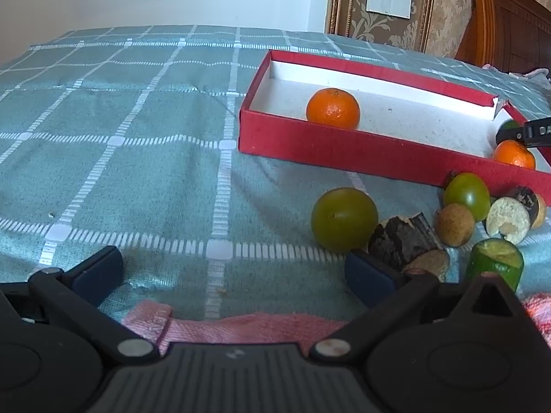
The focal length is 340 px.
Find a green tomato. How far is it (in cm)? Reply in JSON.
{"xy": [345, 218], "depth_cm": 15.3}
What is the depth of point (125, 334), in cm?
6.5
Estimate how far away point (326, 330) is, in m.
0.115
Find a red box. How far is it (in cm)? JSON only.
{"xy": [423, 129], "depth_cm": 30.5}
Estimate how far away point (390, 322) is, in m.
0.068
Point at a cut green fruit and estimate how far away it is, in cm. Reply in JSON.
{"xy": [493, 255], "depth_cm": 12.4}
